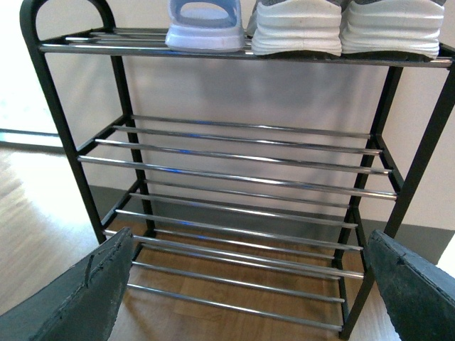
**Question:** Determine the lateral and vertical displacement of the end effector required to align it with the thick white sole at (386,25) in the tool frame. Use mm. No need to be exact. Answer in a sentence.
**Answer:** Lining the jaws up with the thick white sole at (386,25) requires a translation of 138 millimeters right and 59 millimeters up.

**Question:** How far must I push the gripper forward so the fingertips line up with the white slipper at (200,28) (mm)? No need to be exact. Answer in a sentence.
**Answer:** The forward offset of the white slipper at (200,28) from the gripper's fingertips along the gripper's axis is 274 millimeters.

**Question:** Which way is the white slipper at (200,28) from the gripper, left or right? Answer in a sentence.
**Answer:** Horizontally, the white slipper at (200,28) is offset from the gripper to the left.

